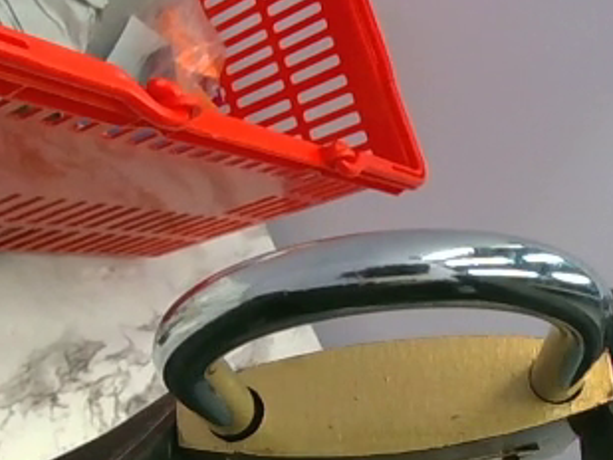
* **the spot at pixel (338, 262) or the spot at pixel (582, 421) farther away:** the spot at pixel (582, 421)
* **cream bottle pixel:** no cream bottle in this image
